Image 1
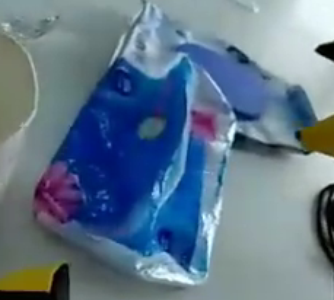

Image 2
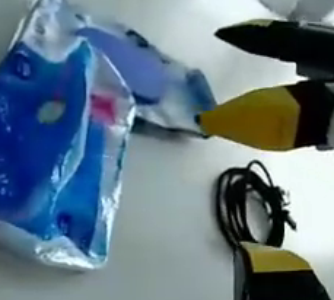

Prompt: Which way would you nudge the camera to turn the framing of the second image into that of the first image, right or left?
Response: Left

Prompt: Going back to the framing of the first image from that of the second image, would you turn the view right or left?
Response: Left

